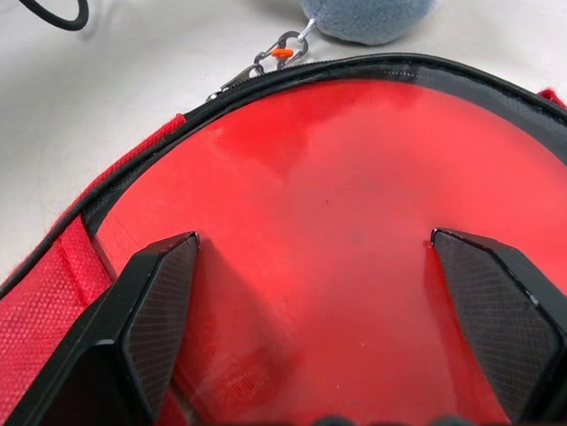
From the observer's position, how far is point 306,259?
0.343ft

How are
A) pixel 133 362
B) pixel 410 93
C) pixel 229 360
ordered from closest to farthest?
1. pixel 133 362
2. pixel 229 360
3. pixel 410 93

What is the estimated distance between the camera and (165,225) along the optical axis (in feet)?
0.345

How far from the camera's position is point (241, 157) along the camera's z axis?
119 mm

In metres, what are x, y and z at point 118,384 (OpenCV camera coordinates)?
(-0.029, 0.030, 0.061)

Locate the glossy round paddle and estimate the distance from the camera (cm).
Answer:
(338, 222), 11.0 cm

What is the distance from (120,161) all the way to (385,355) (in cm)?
9.9

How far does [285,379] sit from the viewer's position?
90 mm

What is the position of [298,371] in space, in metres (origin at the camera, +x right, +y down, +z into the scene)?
(0.004, 0.041, 0.090)

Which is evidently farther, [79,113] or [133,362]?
[79,113]

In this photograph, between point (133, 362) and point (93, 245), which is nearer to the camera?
point (133, 362)

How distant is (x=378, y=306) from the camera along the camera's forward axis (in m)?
0.098

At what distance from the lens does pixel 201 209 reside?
0.111 m

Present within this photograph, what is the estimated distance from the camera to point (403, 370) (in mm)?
89

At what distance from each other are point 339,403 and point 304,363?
1.2 centimetres

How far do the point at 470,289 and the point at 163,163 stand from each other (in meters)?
0.095

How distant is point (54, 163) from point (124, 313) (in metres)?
0.102

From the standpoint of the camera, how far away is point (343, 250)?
106mm
